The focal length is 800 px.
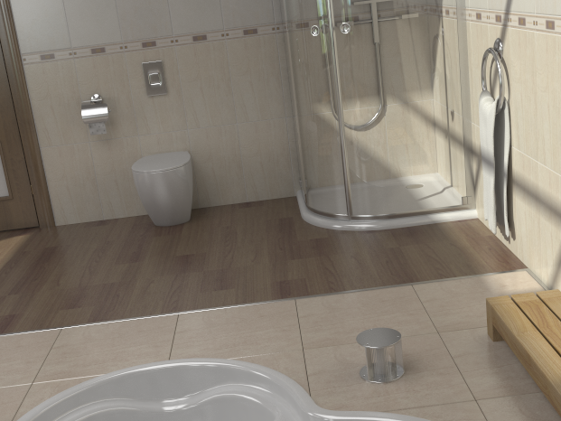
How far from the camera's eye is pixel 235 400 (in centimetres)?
280

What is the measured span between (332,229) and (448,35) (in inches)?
45.5

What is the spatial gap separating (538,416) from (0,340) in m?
2.19

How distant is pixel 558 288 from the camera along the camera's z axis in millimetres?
3084

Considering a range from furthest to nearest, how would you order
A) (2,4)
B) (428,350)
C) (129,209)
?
(129,209) > (2,4) > (428,350)

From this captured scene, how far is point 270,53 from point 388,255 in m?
1.63

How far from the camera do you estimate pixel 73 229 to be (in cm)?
490

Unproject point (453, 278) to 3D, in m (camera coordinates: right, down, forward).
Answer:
(0.74, 0.29, 3.41)

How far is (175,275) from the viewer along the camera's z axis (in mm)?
3882

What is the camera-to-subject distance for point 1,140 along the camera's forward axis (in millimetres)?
4893

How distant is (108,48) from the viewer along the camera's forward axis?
476 cm

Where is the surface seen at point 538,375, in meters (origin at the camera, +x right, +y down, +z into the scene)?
(0.75, 0.48, 2.33)

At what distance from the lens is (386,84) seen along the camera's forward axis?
4.01 m

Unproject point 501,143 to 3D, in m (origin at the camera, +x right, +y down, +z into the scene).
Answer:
(0.98, -0.30, 3.54)

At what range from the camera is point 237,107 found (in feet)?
16.0

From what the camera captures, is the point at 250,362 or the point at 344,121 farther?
the point at 344,121

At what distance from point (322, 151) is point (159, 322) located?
1409 millimetres

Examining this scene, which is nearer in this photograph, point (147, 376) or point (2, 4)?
point (147, 376)

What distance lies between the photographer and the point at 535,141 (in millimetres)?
3150

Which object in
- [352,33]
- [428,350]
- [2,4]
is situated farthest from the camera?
[2,4]

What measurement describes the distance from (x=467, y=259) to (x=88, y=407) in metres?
1.79

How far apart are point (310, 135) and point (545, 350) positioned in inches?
84.8

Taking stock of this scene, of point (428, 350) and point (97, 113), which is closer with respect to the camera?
point (428, 350)
